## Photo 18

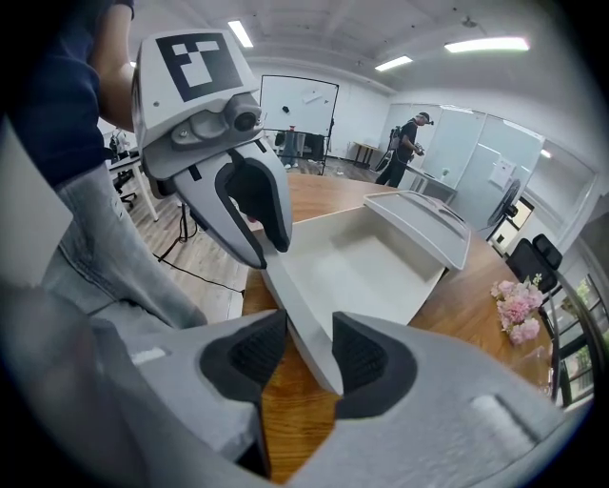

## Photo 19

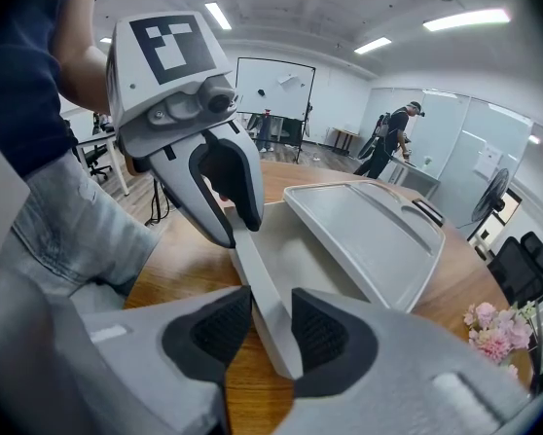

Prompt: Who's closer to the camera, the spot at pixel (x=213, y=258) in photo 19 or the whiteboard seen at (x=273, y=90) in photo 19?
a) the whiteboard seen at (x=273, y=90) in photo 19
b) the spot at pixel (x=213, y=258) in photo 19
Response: b)

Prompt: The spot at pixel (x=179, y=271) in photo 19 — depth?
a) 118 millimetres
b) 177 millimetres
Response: b)

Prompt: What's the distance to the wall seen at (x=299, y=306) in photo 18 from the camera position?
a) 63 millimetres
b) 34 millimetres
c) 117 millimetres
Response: c)

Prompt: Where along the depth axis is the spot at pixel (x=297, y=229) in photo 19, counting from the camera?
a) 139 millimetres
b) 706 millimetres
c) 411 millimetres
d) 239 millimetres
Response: d)

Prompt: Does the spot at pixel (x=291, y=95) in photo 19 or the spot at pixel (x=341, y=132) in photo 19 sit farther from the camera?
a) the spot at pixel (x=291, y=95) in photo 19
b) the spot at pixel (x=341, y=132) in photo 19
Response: b)

